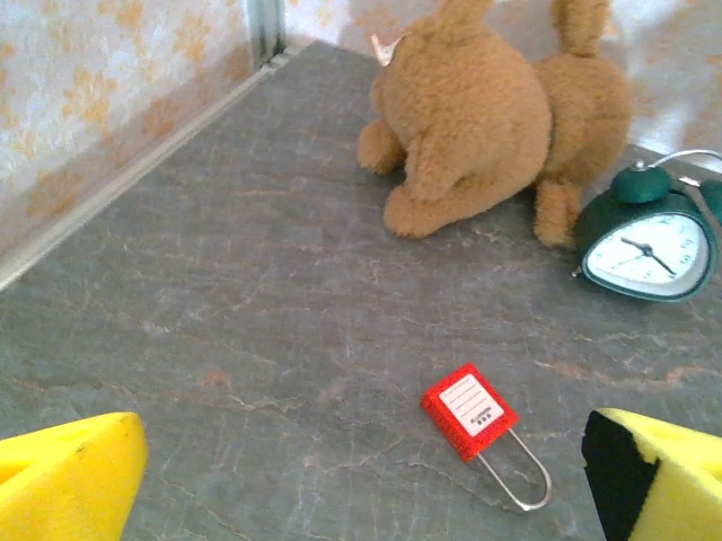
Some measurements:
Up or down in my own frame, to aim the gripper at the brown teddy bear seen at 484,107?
Move the gripper up.
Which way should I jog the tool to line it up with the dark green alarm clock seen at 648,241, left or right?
That's right.
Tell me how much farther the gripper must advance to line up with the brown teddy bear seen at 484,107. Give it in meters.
About 0.238 meters.
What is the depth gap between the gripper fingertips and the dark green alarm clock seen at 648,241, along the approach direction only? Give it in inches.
Around 8.9 inches forward.
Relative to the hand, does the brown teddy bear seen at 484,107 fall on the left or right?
Right, no doubt.
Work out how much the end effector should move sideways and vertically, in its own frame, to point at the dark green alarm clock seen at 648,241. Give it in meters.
It's 0.204 meters right and 0.046 meters down.
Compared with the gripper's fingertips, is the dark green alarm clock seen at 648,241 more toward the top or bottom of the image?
The dark green alarm clock seen at 648,241 is closer to the top edge than the gripper's fingertips.
